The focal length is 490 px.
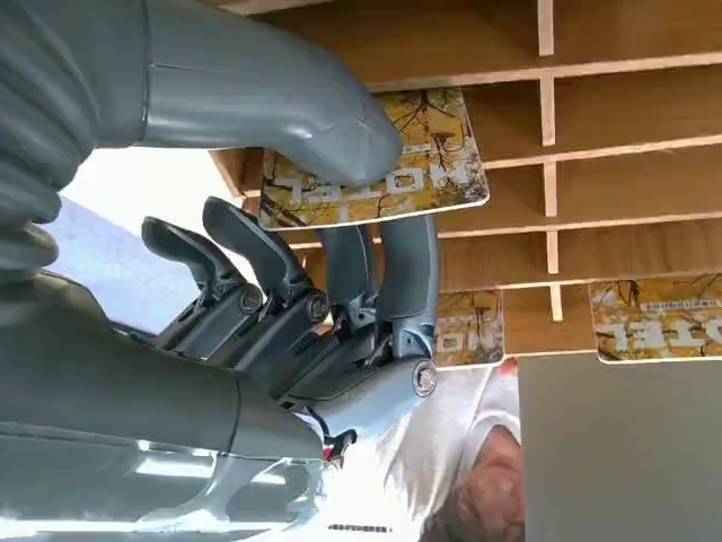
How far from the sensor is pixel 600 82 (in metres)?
0.144

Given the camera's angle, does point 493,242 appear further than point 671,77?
Yes

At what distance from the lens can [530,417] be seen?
12.51 inches

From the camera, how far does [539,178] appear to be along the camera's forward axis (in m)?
0.164

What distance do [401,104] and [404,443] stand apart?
24.55 inches

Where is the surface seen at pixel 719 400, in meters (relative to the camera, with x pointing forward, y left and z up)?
(0.285, -0.222, -0.080)

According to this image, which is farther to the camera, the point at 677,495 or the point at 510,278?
the point at 677,495

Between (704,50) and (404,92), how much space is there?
7.3cm

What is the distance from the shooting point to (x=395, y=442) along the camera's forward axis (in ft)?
2.245

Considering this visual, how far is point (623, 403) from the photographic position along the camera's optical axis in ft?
0.992

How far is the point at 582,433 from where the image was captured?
0.986 feet

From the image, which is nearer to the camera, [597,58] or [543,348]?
[597,58]

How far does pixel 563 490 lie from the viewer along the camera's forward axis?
0.285m

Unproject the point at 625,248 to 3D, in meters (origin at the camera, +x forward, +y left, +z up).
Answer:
(0.171, -0.096, 0.008)

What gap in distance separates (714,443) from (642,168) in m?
0.214

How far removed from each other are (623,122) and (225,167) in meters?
0.123

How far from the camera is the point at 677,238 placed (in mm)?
167

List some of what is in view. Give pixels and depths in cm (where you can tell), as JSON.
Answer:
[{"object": "slotted brown wooden card rack", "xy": [705, 169], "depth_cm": 14.8}, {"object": "yellow patterned card", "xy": [432, 164]}]
